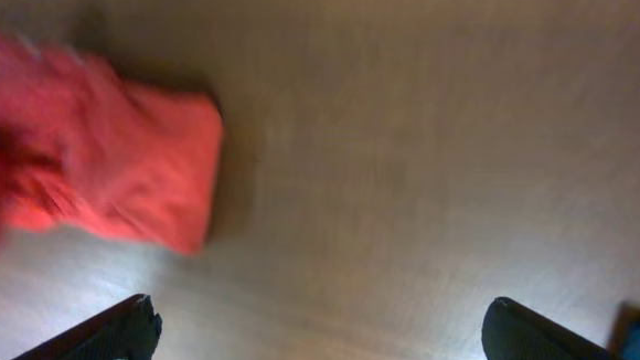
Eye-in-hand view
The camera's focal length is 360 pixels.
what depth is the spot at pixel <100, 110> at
I'd estimate 26.5 centimeters.
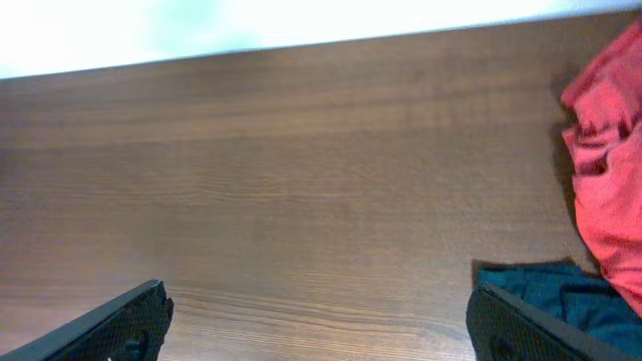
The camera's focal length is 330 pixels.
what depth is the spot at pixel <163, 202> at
I'd estimate 52.2 centimeters.
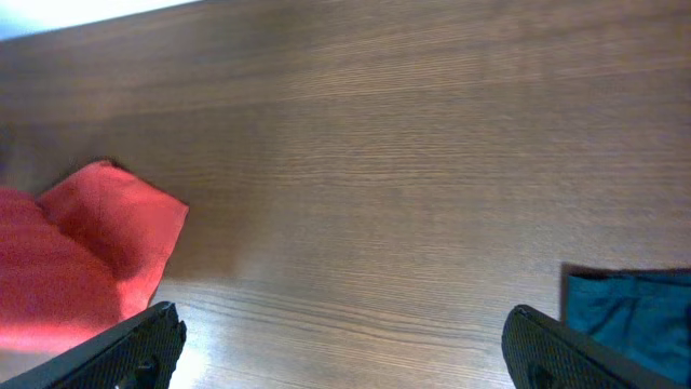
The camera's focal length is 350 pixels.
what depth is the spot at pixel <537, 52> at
I'd estimate 34.6 centimeters.
